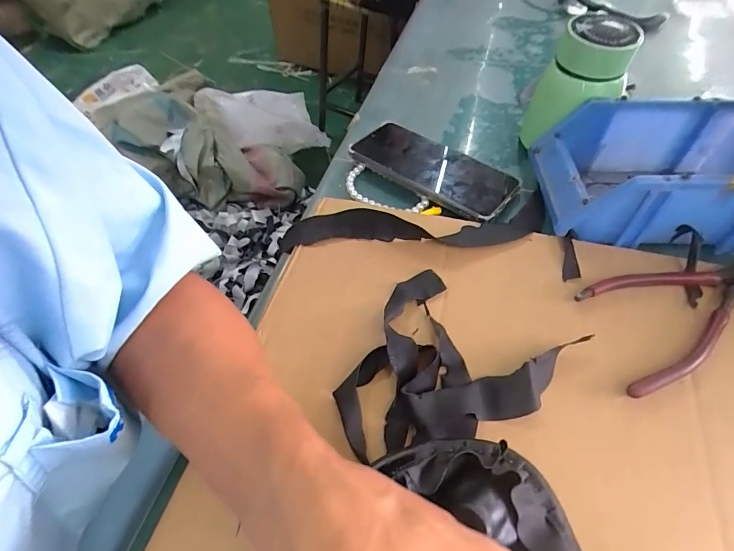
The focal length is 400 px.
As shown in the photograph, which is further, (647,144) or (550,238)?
(647,144)

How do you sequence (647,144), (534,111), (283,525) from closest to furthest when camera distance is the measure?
(283,525) < (647,144) < (534,111)

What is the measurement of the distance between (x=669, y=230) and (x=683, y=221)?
13 millimetres

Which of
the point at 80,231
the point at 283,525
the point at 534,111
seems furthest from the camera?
the point at 534,111

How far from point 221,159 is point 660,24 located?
3.639ft

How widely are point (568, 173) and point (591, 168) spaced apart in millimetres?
91

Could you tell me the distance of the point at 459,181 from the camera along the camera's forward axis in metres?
0.385

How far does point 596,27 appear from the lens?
35.6 centimetres

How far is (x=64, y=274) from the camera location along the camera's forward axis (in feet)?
0.552

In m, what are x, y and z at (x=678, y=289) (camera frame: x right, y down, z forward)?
(0.239, 0.011, 0.309)

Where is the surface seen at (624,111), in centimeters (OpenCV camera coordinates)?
(23.3, -14.8, 36.4)

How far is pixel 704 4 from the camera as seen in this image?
74.4 cm

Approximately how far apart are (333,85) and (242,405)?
228.8 centimetres

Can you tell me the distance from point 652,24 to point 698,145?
397 mm

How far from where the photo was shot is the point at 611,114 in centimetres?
36.8

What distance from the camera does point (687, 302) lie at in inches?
11.90

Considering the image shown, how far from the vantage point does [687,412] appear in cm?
25.3

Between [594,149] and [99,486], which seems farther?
[594,149]

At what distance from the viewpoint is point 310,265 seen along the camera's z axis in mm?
338

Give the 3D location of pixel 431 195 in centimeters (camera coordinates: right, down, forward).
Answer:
(6.0, -7.5, 37.4)

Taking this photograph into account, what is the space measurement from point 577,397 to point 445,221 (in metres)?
0.171

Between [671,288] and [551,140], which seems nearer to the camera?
[671,288]

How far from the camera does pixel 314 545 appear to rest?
0.416ft
